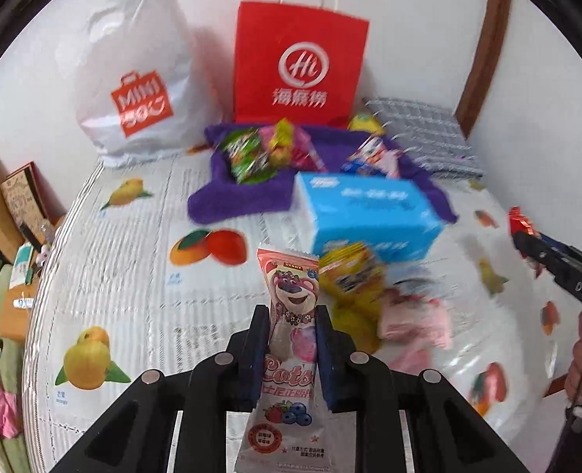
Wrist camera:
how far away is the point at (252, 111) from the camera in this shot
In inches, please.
15.3
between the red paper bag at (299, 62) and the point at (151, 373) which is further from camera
red paper bag at (299, 62)
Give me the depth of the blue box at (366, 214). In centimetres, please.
21.7
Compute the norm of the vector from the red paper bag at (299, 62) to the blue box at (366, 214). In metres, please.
0.303
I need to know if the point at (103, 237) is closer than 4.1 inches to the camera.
No.
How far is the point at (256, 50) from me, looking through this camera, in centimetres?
30.2
